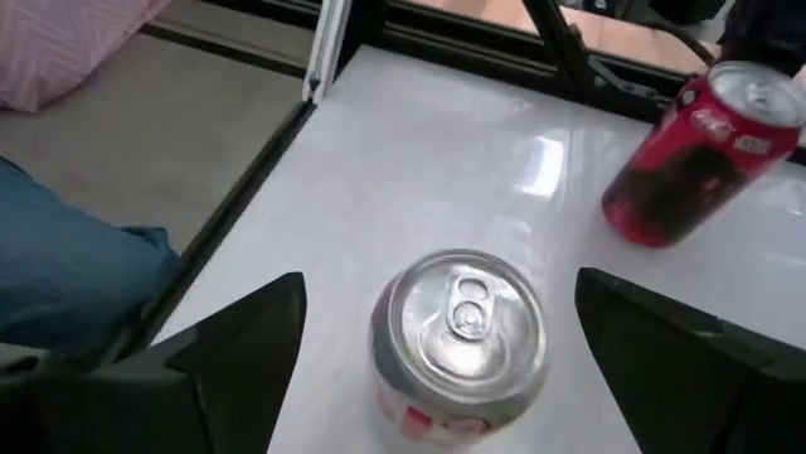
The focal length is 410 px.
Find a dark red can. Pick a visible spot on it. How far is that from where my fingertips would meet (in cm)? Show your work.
Where the fingertips would meet: at (442, 297), depth ≈ 10.9 cm
Dark red can: at (692, 162), depth ≈ 24.6 cm
Forward = object depth - fingertip depth = 24.6 - 10.9 = 13.7 cm
Right of the fingertips ≈ 16.6 cm
Down from the fingertips ≈ -5.8 cm
Straight-line distance = √(forward² + right² + down²) = √(13.7² + 16.6² + (-5.8)²) = 22.3 cm
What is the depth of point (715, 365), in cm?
6.3
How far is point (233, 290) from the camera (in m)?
0.275
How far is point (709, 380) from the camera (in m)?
0.064
